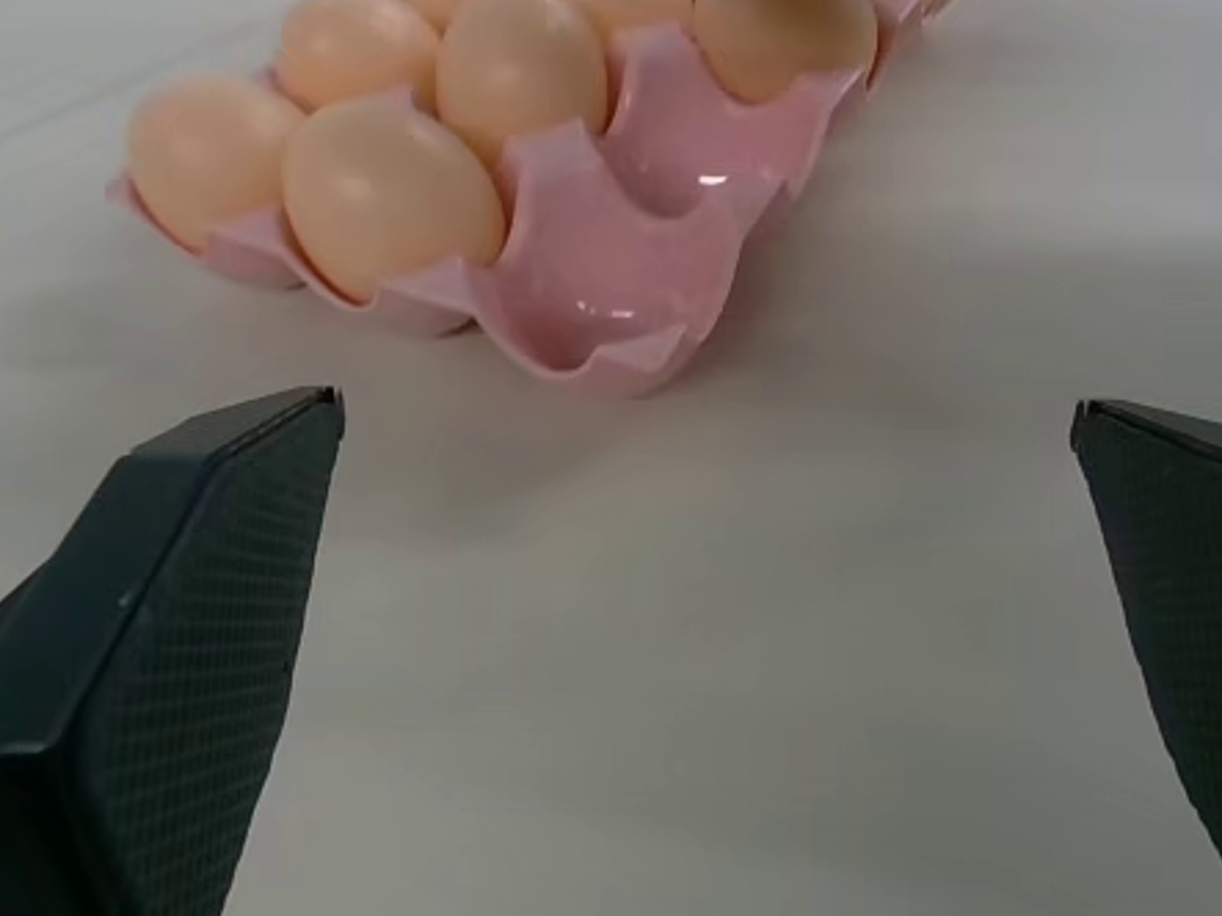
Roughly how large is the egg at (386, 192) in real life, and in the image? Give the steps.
Real size ≈ 3.8 cm
Opposite edges: (288, 222), (481, 163)
Size in the image = √((481 - 288)² + (222 - 163)²) = 202 px
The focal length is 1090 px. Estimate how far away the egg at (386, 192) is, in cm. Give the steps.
Distance = focal length × real size / size in the image = 1090 × 3.8 / 202 = 20.5 cm
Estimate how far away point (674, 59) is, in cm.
20.7
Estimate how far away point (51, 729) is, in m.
0.06
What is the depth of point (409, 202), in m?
0.19
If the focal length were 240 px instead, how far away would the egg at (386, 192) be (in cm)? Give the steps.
Distance = focal length × real size / size in the image = 240 × 3.8 / 202 = 4.5 cm
